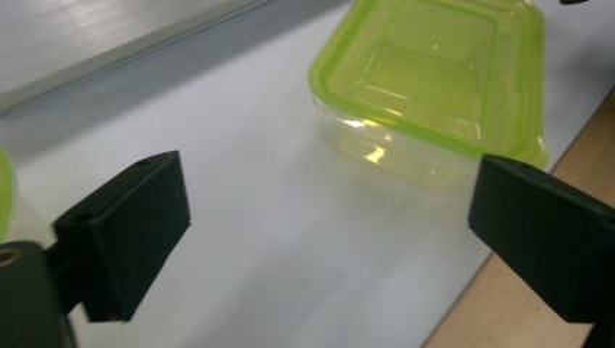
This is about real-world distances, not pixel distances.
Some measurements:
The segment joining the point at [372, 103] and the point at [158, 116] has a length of 139mm.
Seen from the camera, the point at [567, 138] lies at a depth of 212mm.
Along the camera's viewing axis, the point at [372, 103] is 213mm out.
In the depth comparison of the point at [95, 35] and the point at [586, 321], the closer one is the point at [586, 321].
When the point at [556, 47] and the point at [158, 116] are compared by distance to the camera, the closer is the point at [158, 116].
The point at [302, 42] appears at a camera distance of 248mm.
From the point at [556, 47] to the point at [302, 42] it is 217mm.
